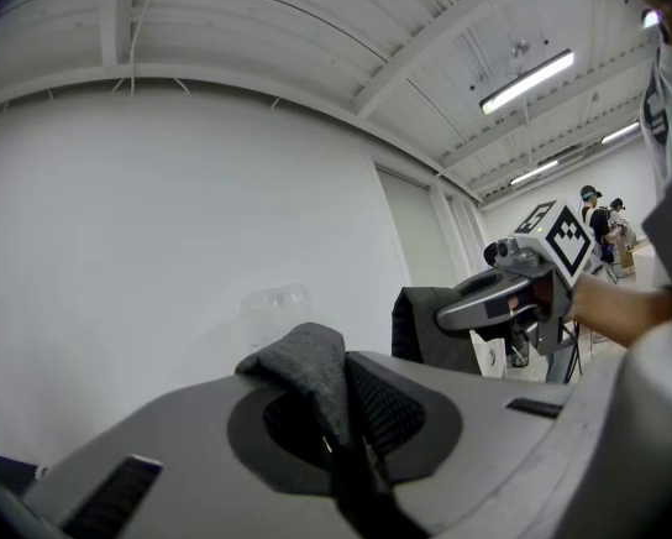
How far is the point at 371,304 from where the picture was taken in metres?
1.126

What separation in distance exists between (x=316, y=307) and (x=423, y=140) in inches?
96.39

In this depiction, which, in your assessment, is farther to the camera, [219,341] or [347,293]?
[347,293]

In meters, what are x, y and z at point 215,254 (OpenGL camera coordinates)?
(-0.516, 0.062, -0.709)

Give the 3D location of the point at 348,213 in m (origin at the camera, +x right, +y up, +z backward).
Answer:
(0.090, 0.382, -1.223)

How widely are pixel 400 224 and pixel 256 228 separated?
143.8 cm

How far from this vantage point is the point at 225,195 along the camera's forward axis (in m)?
0.783

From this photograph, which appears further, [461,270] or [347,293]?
[461,270]

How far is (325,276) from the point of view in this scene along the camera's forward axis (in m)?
0.991

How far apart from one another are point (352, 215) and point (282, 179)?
51.8 cm

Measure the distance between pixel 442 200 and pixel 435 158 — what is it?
652mm

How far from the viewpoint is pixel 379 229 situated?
1374 mm

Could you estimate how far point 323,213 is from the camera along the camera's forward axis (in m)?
1.092

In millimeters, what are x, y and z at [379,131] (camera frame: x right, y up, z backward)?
(441, 1353, -1541)

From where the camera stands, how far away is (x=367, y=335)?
1.047 m

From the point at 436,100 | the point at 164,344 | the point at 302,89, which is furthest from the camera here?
the point at 436,100

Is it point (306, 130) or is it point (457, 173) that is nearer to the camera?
point (306, 130)

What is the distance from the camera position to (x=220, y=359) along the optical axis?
0.624 m

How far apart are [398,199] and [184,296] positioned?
2052 millimetres

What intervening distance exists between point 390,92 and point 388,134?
48.9cm

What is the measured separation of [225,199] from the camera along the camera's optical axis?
780mm

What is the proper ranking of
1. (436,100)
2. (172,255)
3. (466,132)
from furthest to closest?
(466,132)
(436,100)
(172,255)

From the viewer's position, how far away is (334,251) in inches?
41.97
